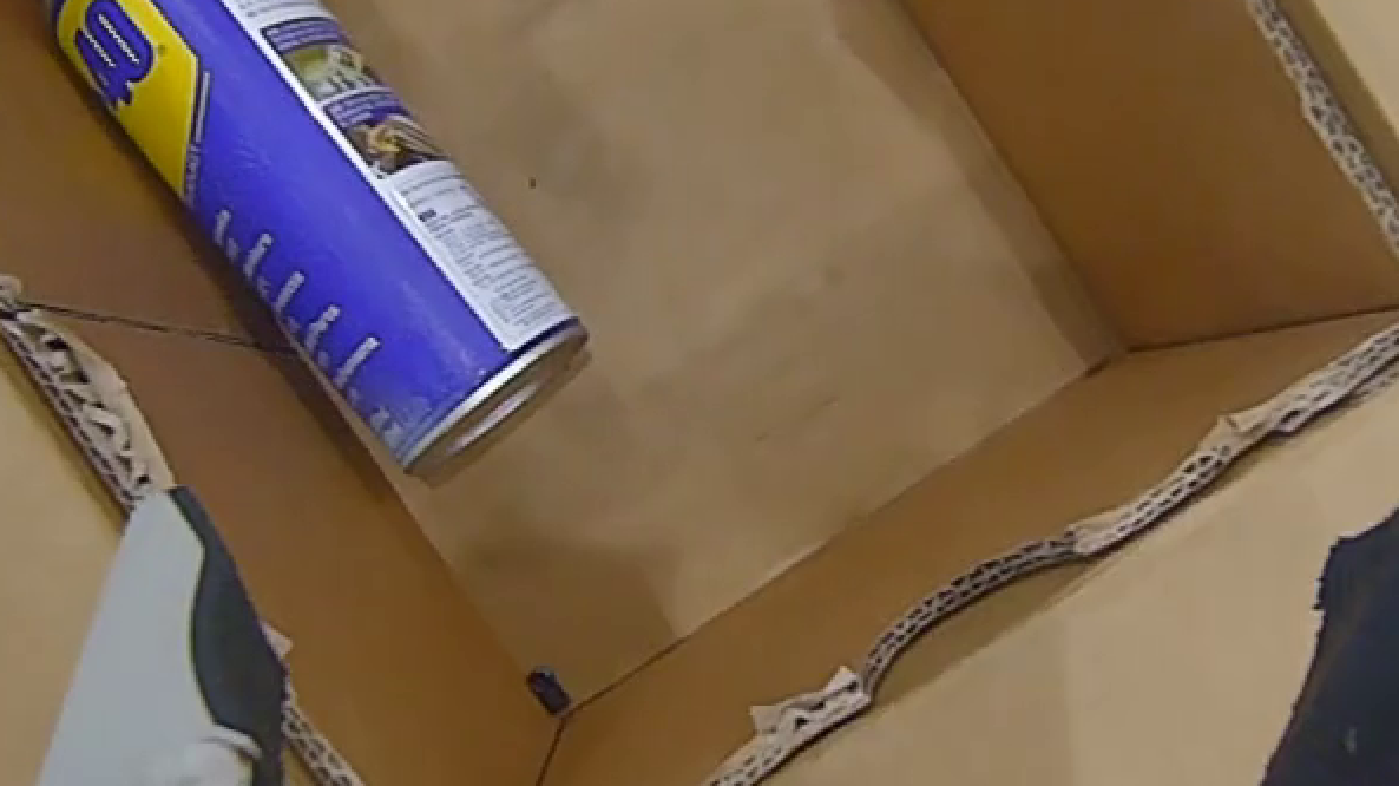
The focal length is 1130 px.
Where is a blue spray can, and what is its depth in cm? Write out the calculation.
Location: (234, 81)
Edge pixels: (187, 204), (363, 62)
Span in pixels = sqrt((363 - 187)^2 + (204 - 62)^2) = 226 px
Physical span: about 5.9 cm
Distance = focal length * physical span / span in pixels = 1130 * 5.9 / 226 = 29.5 cm
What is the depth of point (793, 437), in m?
0.360
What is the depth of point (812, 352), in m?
0.359
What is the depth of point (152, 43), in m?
0.279
